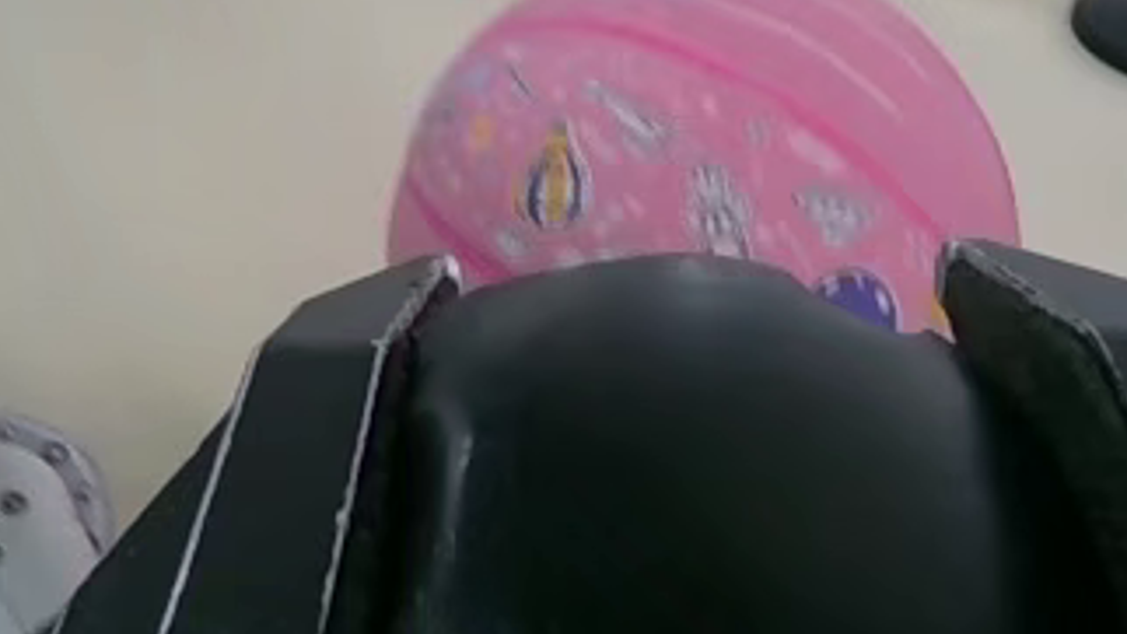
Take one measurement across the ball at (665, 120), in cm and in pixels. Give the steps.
Real span ~ 14.8 cm
Edges: (428, 95), (1002, 156)
Span in the image = sqrt((1002 - 428)**2 + (156 - 95)**2) = 577 px
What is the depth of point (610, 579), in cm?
6.5
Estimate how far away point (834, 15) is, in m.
0.34
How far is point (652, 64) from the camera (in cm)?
32.4
